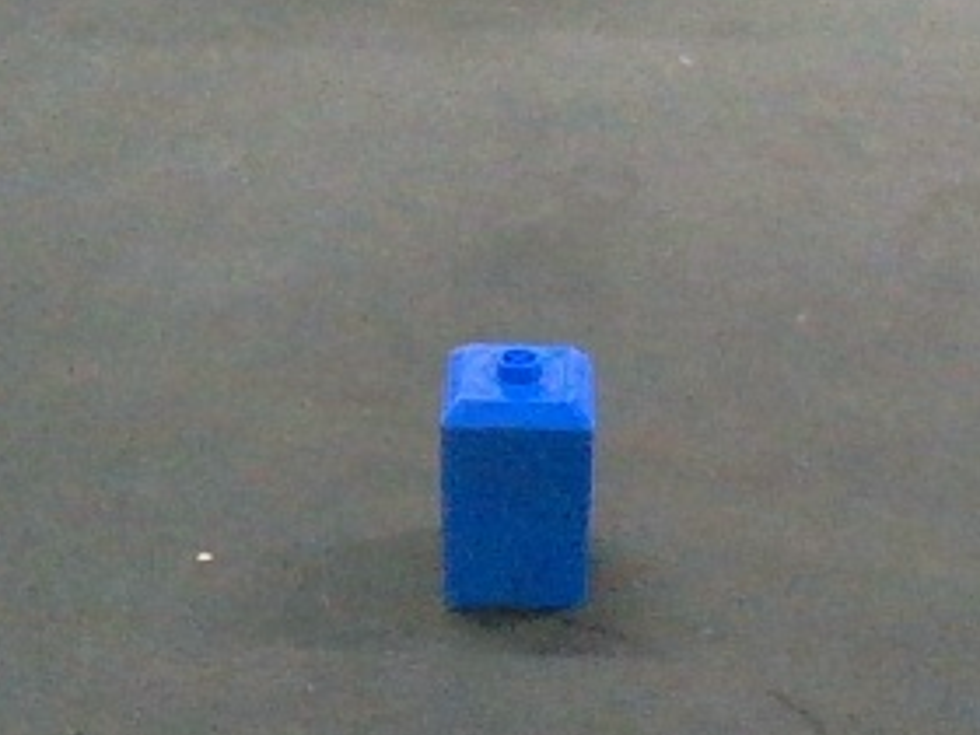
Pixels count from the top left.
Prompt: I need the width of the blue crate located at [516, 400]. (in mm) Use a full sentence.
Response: The estimated width of the blue crate located at [516, 400] is 45 mm.

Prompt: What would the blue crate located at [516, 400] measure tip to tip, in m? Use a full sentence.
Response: At its longest, the blue crate located at [516, 400] measures roughly 0.083 m.

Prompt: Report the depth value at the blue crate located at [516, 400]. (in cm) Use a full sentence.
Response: From where the picture was taken, the blue crate located at [516, 400] is about 42.2 cm away.

